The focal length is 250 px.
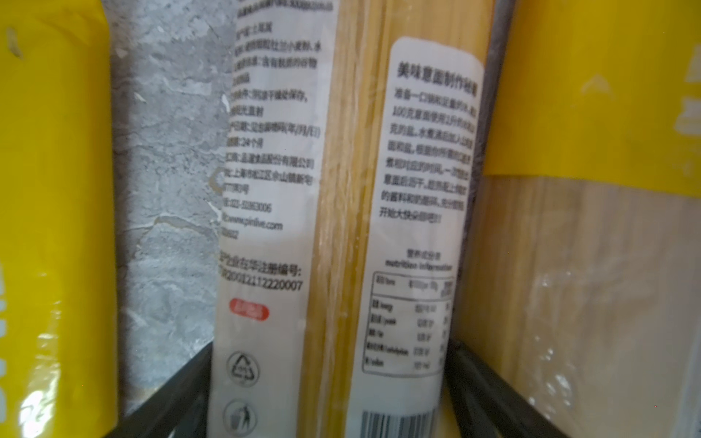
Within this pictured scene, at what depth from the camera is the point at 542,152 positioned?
0.248 ft

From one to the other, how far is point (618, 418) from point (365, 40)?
0.13 m

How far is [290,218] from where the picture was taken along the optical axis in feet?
0.24

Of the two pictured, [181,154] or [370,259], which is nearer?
[370,259]

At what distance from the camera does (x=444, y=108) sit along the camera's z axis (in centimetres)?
7.5

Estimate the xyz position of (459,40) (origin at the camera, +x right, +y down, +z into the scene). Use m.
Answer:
(0.039, -0.050, 0.075)

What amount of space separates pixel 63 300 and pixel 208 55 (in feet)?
0.32

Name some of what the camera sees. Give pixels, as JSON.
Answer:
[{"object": "red-ended bag", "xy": [341, 189]}]

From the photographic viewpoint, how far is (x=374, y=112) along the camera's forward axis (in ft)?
0.23

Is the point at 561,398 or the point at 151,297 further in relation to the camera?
the point at 151,297

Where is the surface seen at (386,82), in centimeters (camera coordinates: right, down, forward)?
(1.5, -3.5, 6.9)

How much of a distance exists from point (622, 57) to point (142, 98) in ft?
0.53

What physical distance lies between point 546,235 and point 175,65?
0.14 m

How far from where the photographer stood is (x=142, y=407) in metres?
0.06

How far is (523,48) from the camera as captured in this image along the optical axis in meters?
0.08

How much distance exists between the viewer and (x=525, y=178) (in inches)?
3.09

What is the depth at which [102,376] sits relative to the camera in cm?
9.2
